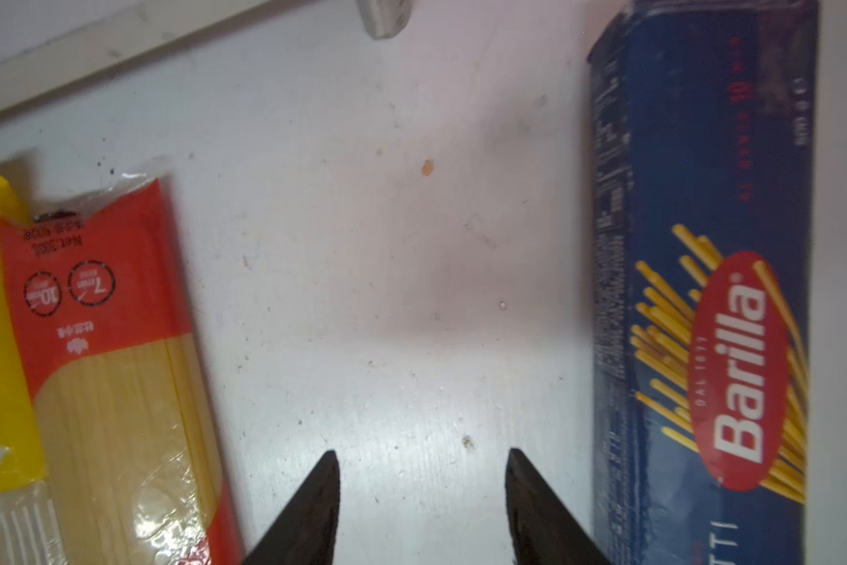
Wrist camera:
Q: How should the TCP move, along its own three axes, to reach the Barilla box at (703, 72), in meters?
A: right 0.10, then up 0.10, then forward 0.08
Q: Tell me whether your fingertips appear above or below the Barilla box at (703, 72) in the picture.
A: below
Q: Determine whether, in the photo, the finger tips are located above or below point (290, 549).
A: above
